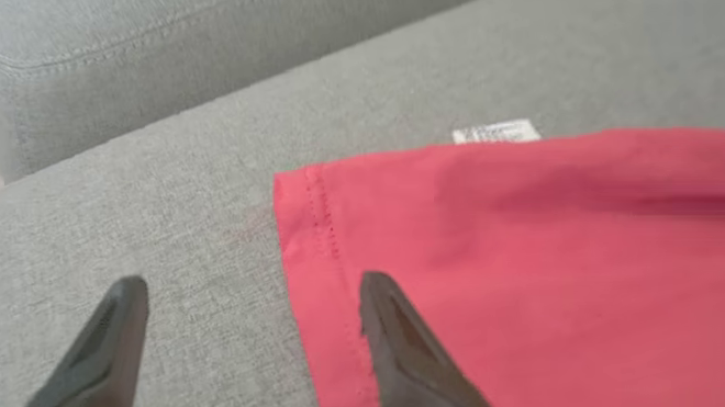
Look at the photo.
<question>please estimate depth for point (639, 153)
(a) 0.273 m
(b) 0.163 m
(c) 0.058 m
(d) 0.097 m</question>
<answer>(b) 0.163 m</answer>
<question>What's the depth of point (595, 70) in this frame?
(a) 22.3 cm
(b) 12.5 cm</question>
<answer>(a) 22.3 cm</answer>
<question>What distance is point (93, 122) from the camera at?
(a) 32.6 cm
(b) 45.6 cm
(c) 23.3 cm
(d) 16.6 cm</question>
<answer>(a) 32.6 cm</answer>
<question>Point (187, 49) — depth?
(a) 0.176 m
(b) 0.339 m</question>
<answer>(b) 0.339 m</answer>
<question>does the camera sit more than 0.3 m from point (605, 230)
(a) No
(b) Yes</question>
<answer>(a) No</answer>
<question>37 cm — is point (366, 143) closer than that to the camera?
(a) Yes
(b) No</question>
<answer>(a) Yes</answer>
